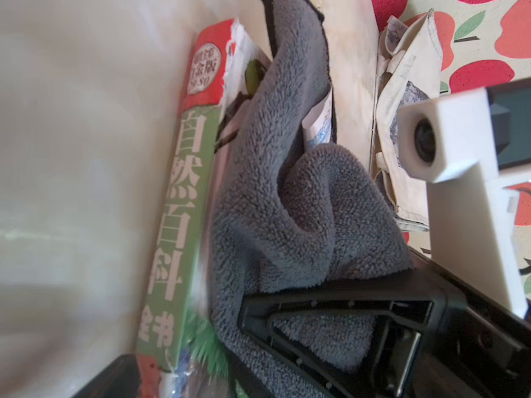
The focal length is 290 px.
With depth held fixed, what translation aligns the gripper with the grey fleece cloth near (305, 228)?
Options: 1.1 centimetres right, 3.0 centimetres up | 1.1 centimetres right, 3.0 centimetres down
1.1 centimetres right, 3.0 centimetres up

Please estimate how far the grey fleece cloth lies ahead of the gripper tips along its pointing axis.
Options: 3.4 centimetres | 7.4 centimetres
3.4 centimetres

